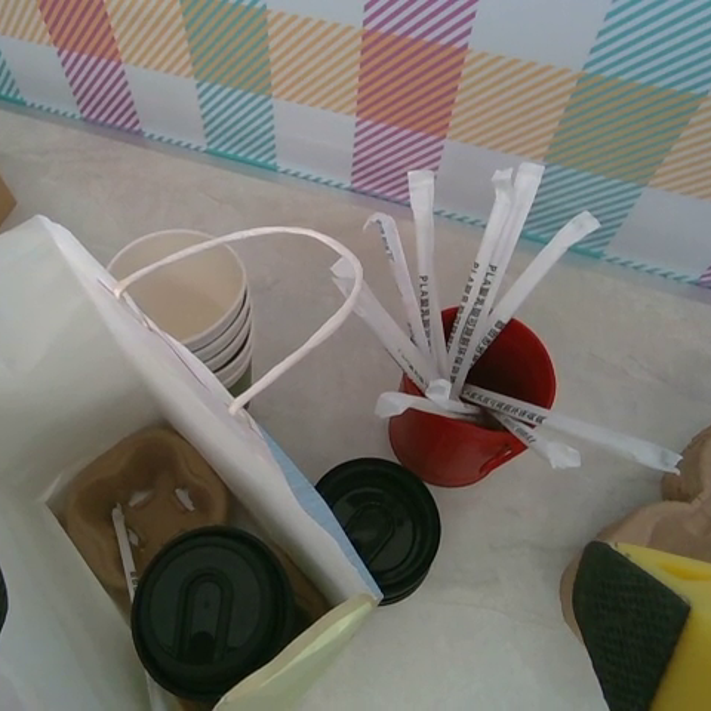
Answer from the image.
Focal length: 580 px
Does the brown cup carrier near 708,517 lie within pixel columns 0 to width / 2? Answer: No
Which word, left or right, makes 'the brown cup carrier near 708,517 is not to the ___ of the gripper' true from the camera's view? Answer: Left
